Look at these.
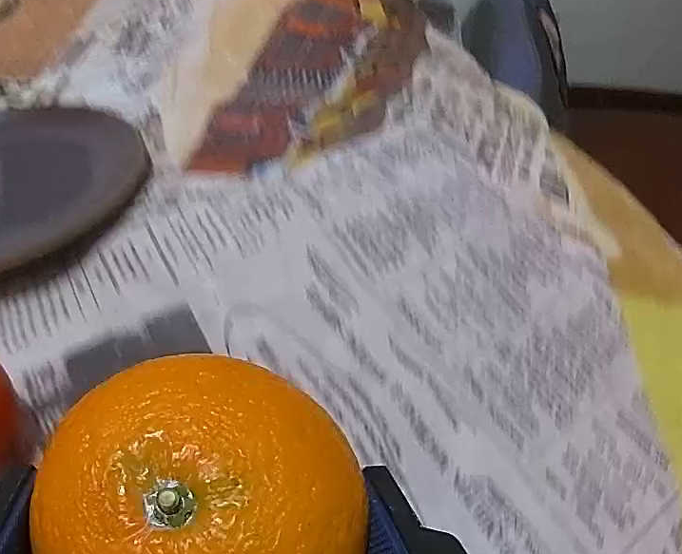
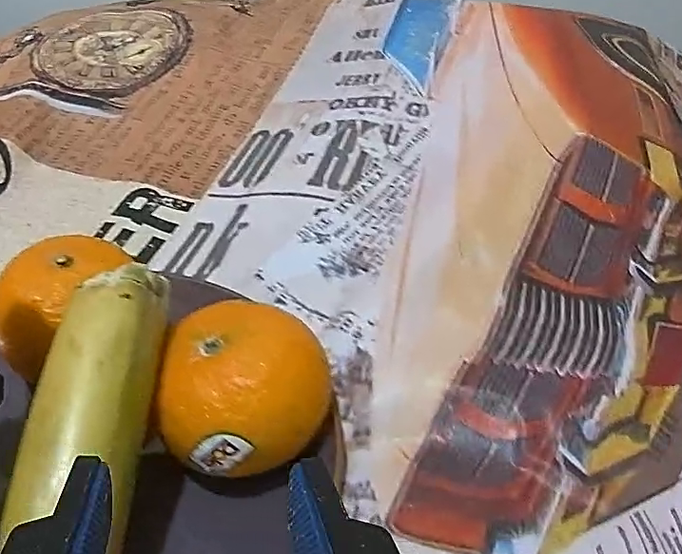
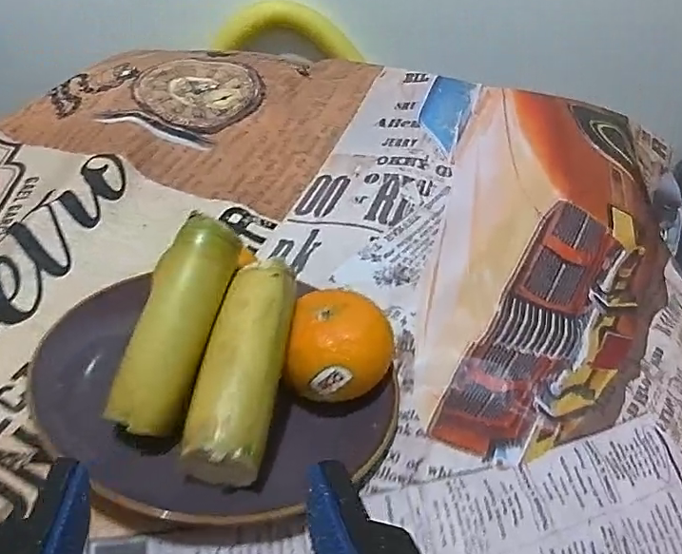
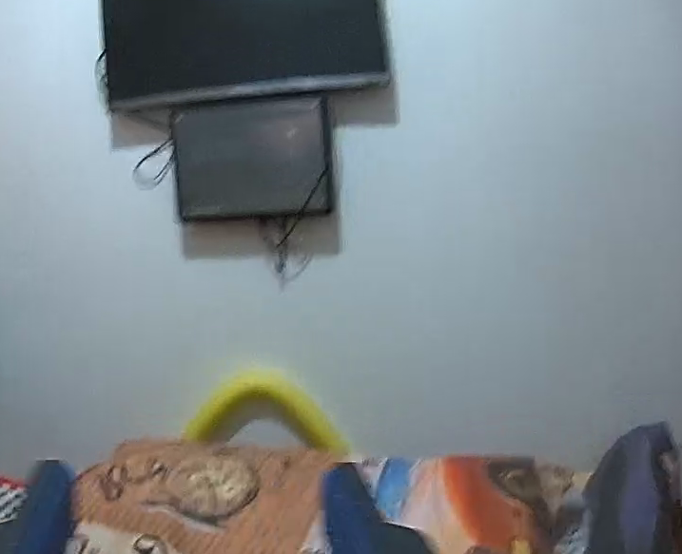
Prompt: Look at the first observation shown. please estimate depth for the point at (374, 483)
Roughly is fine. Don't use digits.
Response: ten centimetres

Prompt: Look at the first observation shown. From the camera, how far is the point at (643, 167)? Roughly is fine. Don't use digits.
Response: one hundred fifty centimetres

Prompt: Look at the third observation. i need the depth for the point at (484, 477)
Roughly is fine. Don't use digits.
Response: twenty-seven centimetres

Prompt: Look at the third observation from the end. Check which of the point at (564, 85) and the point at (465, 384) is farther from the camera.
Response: the point at (564, 85)

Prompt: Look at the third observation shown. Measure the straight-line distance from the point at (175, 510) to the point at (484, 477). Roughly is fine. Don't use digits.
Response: fifteen centimetres

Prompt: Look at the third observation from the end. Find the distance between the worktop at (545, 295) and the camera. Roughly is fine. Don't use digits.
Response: twenty-five centimetres

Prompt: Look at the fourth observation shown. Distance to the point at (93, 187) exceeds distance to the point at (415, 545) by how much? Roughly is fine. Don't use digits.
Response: one hundred forty centimetres

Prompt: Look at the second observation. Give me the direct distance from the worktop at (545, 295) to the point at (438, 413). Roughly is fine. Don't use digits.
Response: eight centimetres

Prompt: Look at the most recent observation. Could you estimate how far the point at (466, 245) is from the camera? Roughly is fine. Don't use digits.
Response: one hundred fifty centimetres

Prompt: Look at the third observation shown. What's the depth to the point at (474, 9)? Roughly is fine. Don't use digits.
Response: one hundred nineteen centimetres

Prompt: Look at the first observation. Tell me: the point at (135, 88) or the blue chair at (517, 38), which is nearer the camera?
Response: the point at (135, 88)

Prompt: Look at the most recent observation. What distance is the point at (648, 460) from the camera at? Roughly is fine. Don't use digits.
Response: one hundred thirty-three centimetres

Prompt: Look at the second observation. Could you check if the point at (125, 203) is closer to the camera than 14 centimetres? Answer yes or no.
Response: no

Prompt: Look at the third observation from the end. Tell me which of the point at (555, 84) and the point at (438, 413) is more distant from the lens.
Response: the point at (555, 84)

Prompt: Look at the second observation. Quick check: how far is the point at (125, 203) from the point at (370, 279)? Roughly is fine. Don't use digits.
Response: fifteen centimetres

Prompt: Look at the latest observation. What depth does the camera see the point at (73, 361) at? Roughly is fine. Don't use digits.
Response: one hundred fifty-four centimetres

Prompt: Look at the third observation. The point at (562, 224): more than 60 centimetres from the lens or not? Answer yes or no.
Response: no

